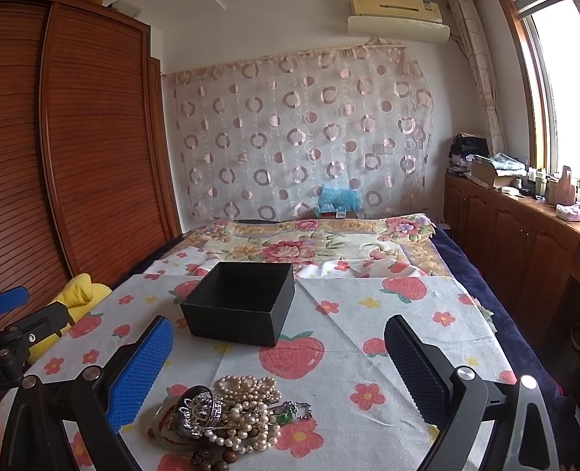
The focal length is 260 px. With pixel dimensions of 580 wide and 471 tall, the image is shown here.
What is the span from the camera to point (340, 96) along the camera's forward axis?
6.209 feet

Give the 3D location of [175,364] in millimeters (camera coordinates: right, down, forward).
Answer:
(-146, 165, 279)

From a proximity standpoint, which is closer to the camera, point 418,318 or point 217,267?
point 418,318

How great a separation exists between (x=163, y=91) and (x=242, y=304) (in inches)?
98.18

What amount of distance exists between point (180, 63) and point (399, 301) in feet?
8.649

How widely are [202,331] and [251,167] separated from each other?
6.643 feet

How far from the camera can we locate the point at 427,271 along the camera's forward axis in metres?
0.950

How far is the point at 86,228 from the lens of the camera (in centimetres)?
82.5

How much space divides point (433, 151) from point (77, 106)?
8.010ft

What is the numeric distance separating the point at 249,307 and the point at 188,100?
7.576 feet

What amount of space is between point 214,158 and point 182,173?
367mm

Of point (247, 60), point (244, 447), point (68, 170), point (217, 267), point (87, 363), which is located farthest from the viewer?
point (247, 60)

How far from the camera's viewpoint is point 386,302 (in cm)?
36.8

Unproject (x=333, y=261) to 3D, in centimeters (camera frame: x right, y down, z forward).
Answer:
(18.8, 11.1, 110.0)

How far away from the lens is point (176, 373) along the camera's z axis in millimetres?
263

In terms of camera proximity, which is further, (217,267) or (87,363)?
(217,267)

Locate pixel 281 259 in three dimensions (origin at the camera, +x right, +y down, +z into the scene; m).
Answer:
(-0.039, 0.109, 1.193)

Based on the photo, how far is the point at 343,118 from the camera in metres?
1.961

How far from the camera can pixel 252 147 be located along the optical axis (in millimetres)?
2138

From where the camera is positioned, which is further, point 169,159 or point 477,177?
point 169,159

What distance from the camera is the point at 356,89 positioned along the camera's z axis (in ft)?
6.053

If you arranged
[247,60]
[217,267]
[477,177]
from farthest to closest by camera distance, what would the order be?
[247,60] → [477,177] → [217,267]

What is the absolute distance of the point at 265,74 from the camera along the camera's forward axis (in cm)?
189.6
